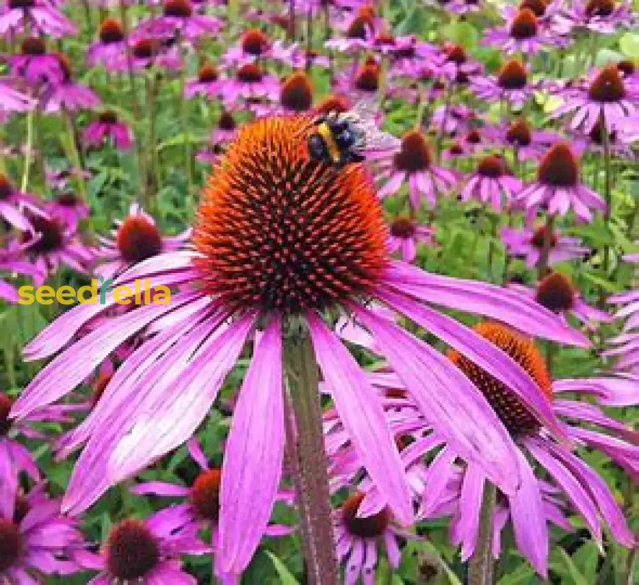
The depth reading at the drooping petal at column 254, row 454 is 27 cm.
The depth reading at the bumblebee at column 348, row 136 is 31 cm.
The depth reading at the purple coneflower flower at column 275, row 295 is 30 cm.
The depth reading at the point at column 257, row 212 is 31 cm.
